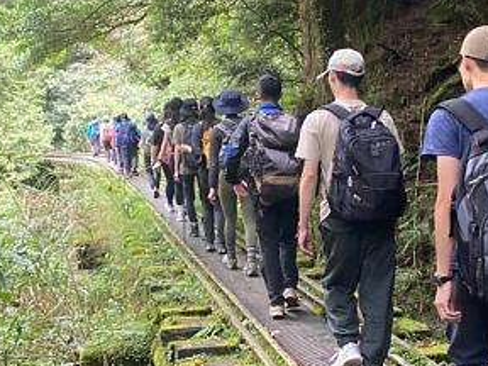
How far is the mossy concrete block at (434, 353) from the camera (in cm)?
620.1
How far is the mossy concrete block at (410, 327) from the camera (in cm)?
686.3
